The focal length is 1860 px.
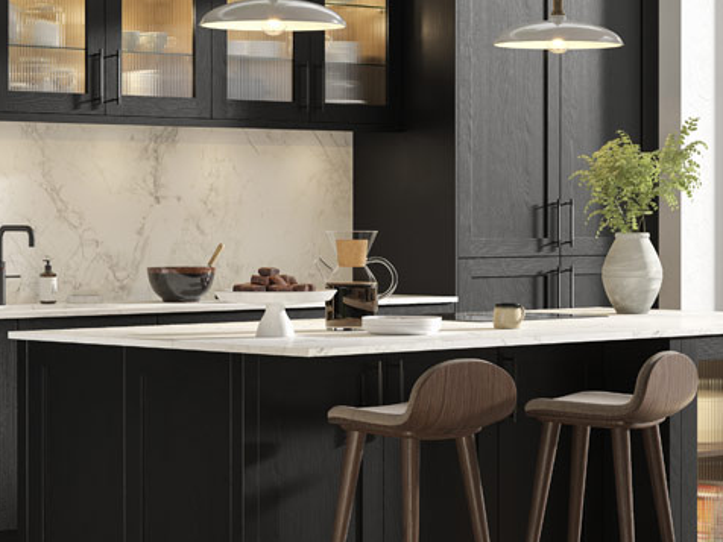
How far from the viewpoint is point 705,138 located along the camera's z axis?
8.42 metres

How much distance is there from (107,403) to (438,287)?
291 cm

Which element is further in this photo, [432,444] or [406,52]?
[406,52]

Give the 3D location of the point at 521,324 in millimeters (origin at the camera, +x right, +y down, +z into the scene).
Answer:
(481, 160, 5571)

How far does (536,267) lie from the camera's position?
8020 millimetres

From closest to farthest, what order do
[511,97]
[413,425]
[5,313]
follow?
[413,425]
[5,313]
[511,97]

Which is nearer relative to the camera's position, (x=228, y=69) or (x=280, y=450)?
(x=280, y=450)

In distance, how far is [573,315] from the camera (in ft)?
20.0

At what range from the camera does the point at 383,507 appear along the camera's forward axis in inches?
199

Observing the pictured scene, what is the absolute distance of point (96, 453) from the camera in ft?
16.8

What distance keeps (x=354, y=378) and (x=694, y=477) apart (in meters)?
1.18

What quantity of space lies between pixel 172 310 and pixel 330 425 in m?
2.09

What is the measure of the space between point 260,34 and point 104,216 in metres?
0.97

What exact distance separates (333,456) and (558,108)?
3482 millimetres

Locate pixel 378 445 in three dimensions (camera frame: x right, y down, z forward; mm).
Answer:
(48, 476, 5070)

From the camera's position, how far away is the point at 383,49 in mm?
7942

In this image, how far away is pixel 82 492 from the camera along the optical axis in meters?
5.16

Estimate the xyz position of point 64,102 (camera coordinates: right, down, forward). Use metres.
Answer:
(-1.11, -0.63, 6.97)

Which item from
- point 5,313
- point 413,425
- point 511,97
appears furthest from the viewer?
point 511,97

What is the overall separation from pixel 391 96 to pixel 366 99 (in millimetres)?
120

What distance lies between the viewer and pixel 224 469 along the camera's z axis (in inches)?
189

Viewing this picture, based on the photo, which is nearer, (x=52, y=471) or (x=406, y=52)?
(x=52, y=471)

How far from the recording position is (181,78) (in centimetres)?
727
